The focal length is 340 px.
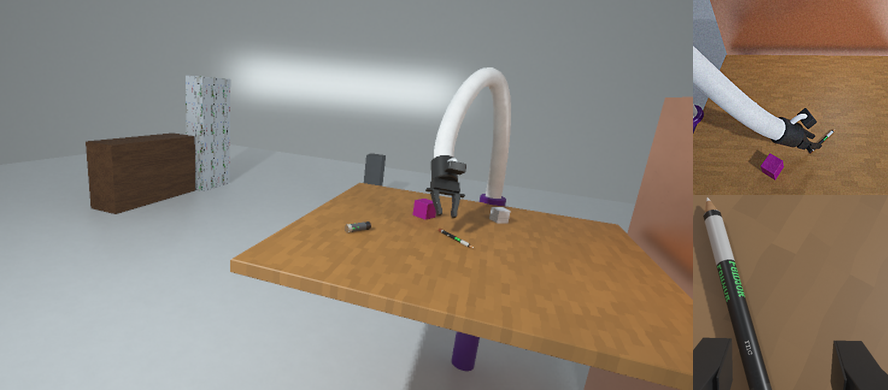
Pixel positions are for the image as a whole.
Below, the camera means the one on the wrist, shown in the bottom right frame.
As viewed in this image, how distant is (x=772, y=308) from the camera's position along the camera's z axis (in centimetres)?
17.4

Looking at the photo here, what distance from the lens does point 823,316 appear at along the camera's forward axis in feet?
0.58

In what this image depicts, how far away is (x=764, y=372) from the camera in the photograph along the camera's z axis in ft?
0.50

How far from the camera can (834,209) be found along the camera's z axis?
20.4 cm

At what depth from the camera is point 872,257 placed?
0.20 metres

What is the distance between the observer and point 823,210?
203mm

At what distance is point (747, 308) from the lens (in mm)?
164

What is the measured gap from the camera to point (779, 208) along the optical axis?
19.8cm
